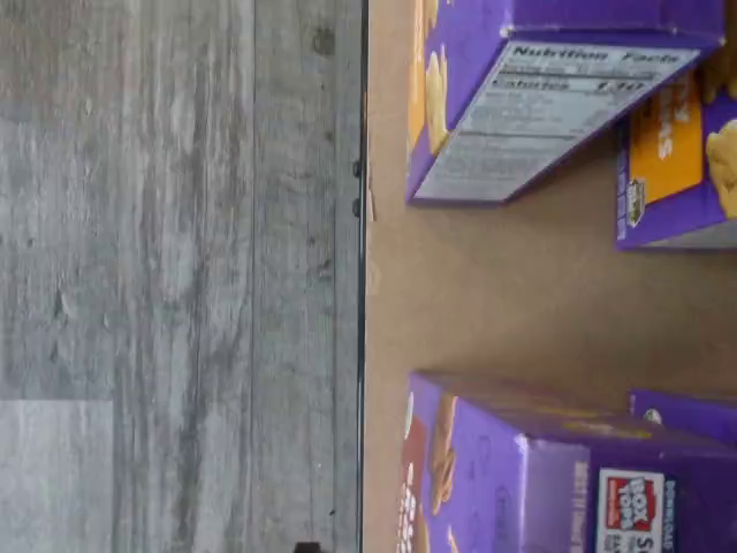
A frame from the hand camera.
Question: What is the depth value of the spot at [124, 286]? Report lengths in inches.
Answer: The spot at [124, 286] appears at a camera distance of 15.6in.

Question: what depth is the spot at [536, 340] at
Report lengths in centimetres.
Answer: In camera coordinates, the spot at [536, 340] has a depth of 33.6cm.

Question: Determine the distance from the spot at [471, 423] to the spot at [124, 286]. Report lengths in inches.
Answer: The spot at [471, 423] and the spot at [124, 286] are 10.8in apart.

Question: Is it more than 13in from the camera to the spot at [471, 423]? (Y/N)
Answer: N

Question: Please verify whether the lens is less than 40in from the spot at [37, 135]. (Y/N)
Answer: Y

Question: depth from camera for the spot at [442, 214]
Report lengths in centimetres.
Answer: The distance from the camera to the spot at [442, 214] is 33.8cm.

